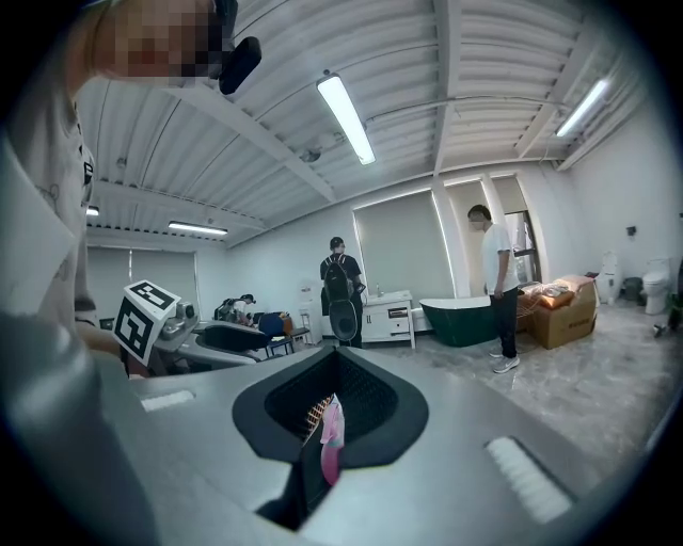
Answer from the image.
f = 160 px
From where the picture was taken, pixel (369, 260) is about 3.02 meters away.
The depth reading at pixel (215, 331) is 0.19 meters.
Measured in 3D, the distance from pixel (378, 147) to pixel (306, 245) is 2.29 meters.
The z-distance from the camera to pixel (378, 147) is 1.90 meters.
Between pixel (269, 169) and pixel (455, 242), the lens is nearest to pixel (269, 169).
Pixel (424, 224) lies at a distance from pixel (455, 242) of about 0.63 meters.
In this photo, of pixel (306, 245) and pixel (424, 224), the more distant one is pixel (306, 245).
